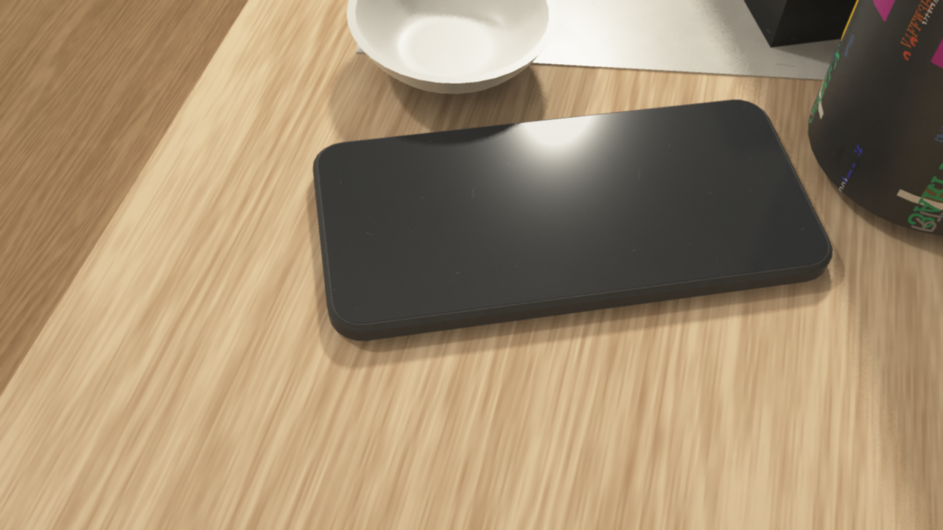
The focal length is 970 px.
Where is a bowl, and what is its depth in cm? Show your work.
Location: (452, 40)
Edges: (360, 47), (544, 47)
Span in pixels = 544 - 360 = 184 px
Physical span ≈ 6.4 cm
Distance = focal length × physical span / span in pixels = 970 × 6.4 / 184 = 33.7 cm
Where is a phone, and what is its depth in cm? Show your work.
Location: (559, 218)
Edges: (320, 245), (802, 185)
Span in pixels = √((802 - 320)² + (245 - 185)²) = 486 px
Physical span ≈ 15.9 cm
Distance = focal length × physical span / span in pixels = 970 × 15.9 / 486 = 31.7 cm
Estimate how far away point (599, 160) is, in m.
0.326
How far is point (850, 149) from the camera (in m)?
0.311
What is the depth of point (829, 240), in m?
0.310
